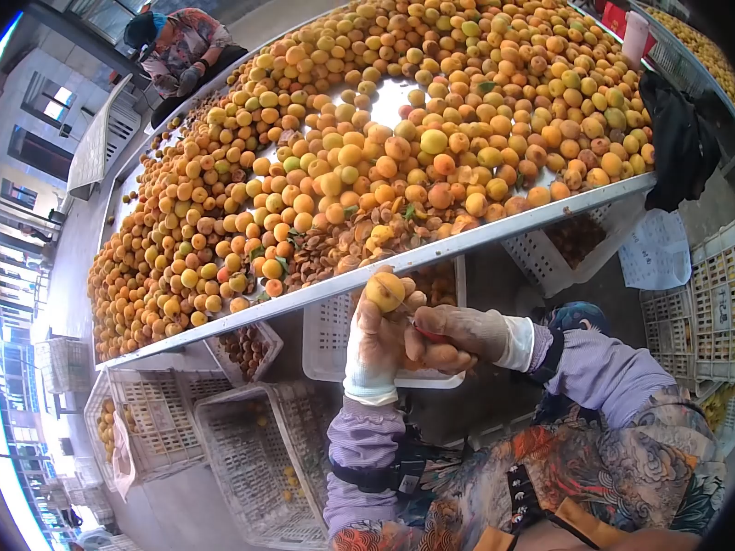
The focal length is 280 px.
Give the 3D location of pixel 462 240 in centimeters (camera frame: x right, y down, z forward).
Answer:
(13.6, -5.0, 38.9)

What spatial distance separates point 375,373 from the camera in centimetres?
31.6

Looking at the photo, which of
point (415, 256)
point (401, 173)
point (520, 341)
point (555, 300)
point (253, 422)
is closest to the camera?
point (520, 341)

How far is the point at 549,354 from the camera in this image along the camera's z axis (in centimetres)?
27.2

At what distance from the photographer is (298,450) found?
618 mm

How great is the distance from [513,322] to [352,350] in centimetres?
19.5

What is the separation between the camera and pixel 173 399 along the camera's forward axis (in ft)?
2.231

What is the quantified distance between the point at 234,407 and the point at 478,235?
3.027 ft

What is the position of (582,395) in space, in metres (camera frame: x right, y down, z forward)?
(0.267, 0.146, 0.249)

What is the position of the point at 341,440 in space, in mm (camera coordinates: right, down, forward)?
(-31, 206, 307)

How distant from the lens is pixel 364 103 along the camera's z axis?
0.558m

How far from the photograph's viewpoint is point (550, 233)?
69.9 cm

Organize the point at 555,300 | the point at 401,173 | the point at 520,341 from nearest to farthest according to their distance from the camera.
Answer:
the point at 520,341, the point at 401,173, the point at 555,300

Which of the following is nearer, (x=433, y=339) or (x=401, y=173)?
(x=433, y=339)

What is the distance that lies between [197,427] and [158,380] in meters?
0.202

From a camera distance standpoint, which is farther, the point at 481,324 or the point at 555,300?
the point at 555,300

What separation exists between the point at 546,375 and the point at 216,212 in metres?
0.752

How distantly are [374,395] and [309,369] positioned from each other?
0.331 meters

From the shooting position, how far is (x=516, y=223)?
14.53 inches

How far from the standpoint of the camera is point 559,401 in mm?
335

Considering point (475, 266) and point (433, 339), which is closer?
point (433, 339)

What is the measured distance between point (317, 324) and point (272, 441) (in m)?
0.596

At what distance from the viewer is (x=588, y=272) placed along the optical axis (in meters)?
0.473
